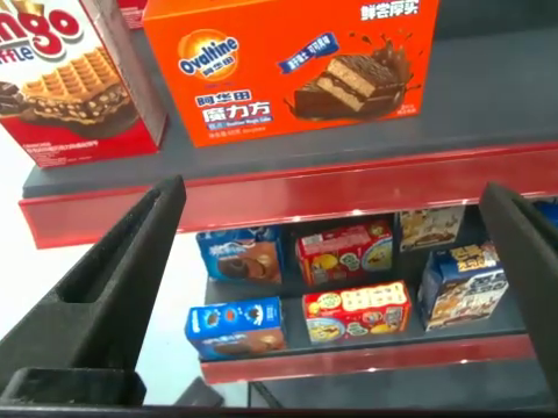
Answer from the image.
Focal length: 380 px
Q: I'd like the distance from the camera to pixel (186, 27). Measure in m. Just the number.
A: 0.197
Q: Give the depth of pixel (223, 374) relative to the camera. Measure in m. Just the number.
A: 0.507
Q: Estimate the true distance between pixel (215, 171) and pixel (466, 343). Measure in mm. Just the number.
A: 432
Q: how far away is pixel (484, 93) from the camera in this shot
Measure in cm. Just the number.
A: 24.3
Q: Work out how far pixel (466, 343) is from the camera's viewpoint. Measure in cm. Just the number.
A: 48.3
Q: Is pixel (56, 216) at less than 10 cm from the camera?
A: nope
